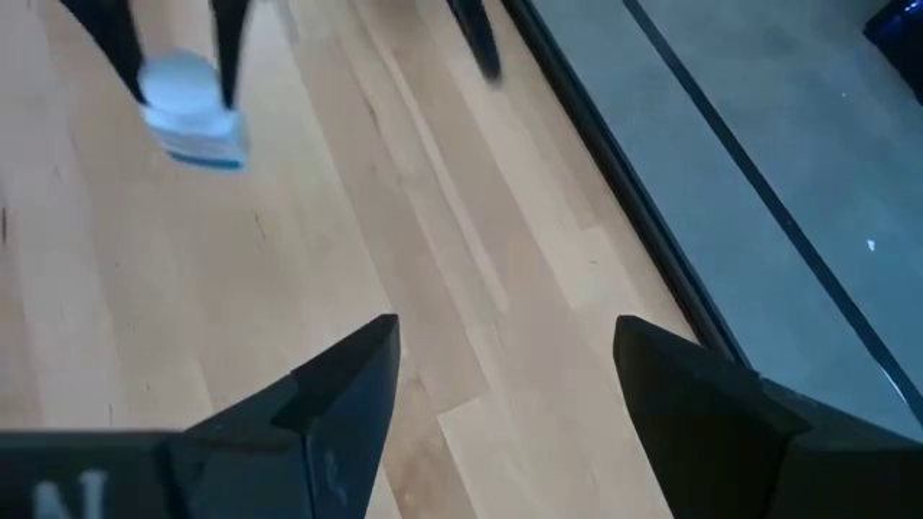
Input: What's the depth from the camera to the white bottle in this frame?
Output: The range from the camera to the white bottle is 10.3 inches.
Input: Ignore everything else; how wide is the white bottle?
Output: The width of the white bottle is 1.7 inches.
